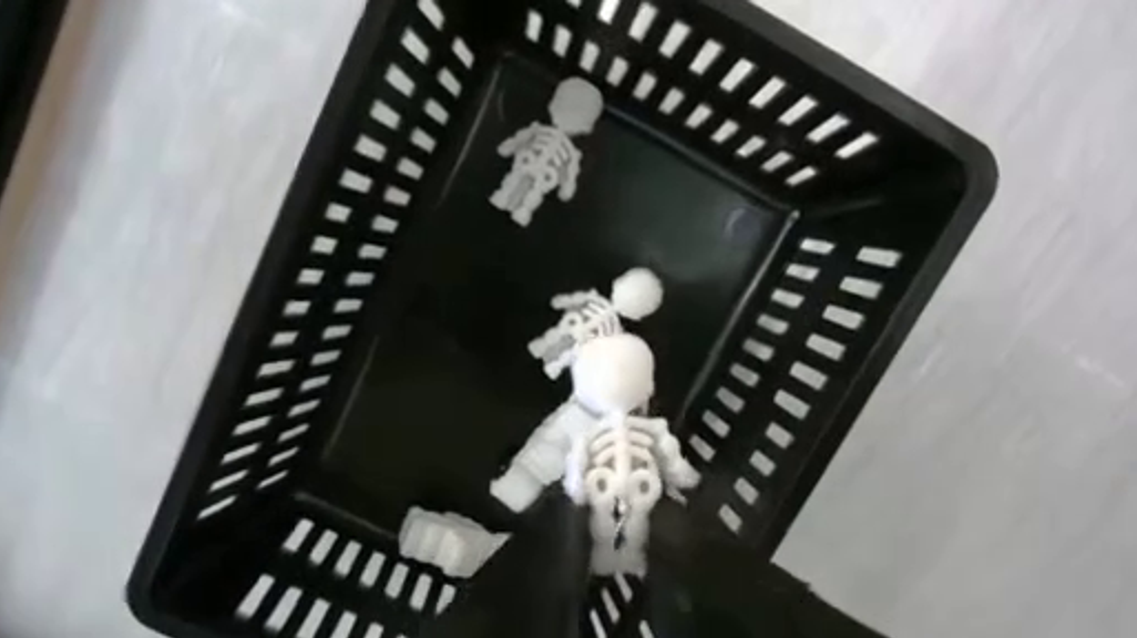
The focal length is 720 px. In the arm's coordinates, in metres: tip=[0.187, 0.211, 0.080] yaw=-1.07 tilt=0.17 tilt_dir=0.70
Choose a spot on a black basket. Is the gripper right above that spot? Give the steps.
Black basket: pixel (810, 156)
Where the gripper would land: (599, 417)
Offset right in the image: about 0.044 m
Offset up in the image: about 0.063 m
Image right, in the arm's axes = (cos(yaw), sin(yaw)) = (cos(-1.07), sin(-1.07)) = (0.480, -0.877)
Image up, in the arm's axes = (-sin(yaw), cos(yaw)) = (0.877, 0.480)
Move = offset right * image right + offset up * image up = 0.044 * (0.480, -0.877) + 0.063 * (0.877, 0.480) = (0.076, -0.008) m
Target = tip + move = (0.187, 0.211) + (0.076, -0.008) = (0.263, 0.203) m
Distance to move = sqrt(0.076^2 + (-0.008)^2) = 0.076 m
Lined up (within 0.02 m)? 0.076 >= 0.02, so no
